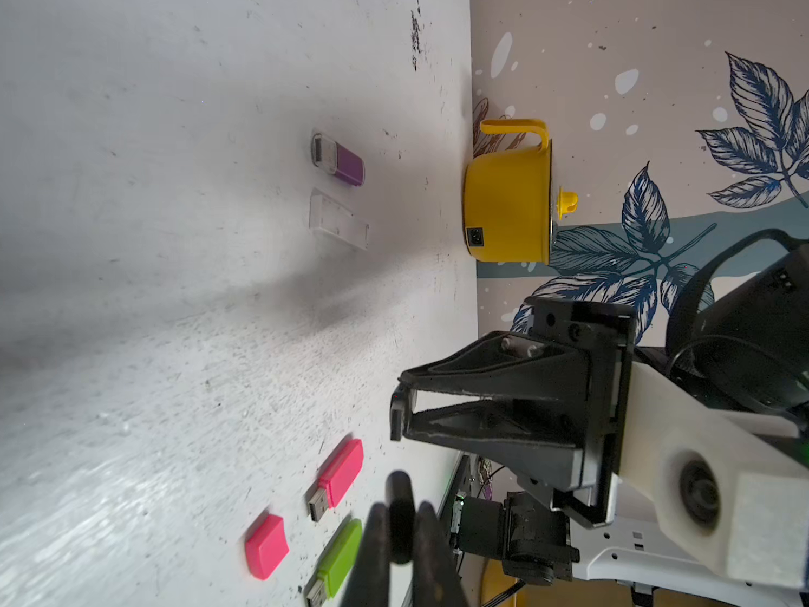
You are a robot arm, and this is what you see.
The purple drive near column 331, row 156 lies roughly 178mm from the fingertips.
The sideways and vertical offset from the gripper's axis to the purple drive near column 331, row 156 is 39mm to the left and 67mm up.
